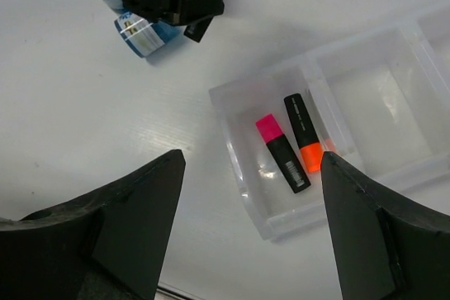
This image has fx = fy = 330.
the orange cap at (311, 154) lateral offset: 6.4 cm right
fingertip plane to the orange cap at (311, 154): 14.2 cm
